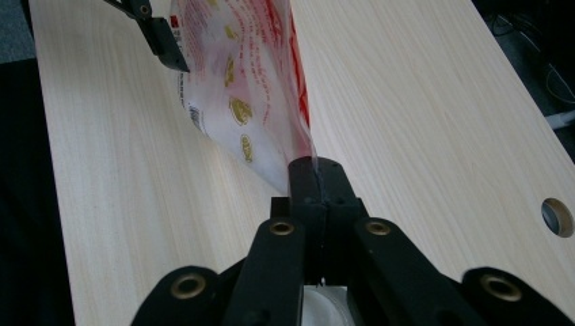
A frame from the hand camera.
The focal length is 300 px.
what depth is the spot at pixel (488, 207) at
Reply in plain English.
The spot at pixel (488, 207) sits 346 mm from the camera.
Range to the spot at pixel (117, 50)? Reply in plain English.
By my estimate, the spot at pixel (117, 50) is 298 mm from the camera.
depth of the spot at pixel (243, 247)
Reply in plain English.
In camera coordinates, the spot at pixel (243, 247) has a depth of 265 mm.
